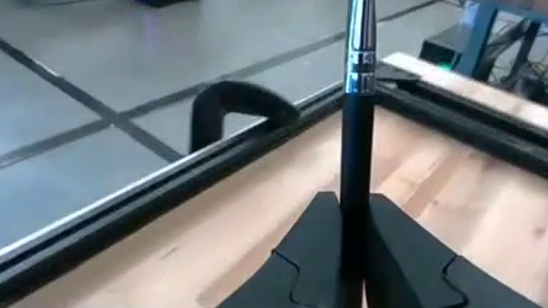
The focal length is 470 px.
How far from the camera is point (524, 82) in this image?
2122 mm

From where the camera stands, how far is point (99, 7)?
2.962m

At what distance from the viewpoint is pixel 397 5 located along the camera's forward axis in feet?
11.751

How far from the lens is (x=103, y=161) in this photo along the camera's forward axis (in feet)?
5.613

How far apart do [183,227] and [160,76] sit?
6.759ft

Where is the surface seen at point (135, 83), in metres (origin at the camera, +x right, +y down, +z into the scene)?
(-0.628, -0.326, 2.215)

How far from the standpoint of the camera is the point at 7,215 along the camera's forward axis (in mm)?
1464

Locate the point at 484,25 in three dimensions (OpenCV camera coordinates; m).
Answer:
(0.652, -0.398, 1.390)

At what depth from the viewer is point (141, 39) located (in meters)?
2.637

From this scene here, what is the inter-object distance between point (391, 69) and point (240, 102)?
0.751ft

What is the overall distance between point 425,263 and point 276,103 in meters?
0.361

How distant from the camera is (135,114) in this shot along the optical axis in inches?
78.60

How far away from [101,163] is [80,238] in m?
1.492

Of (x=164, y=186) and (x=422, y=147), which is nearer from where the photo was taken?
(x=164, y=186)

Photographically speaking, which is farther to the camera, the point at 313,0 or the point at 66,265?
the point at 313,0

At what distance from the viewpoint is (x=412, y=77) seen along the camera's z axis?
54.8 cm

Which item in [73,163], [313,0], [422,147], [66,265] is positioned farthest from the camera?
[313,0]
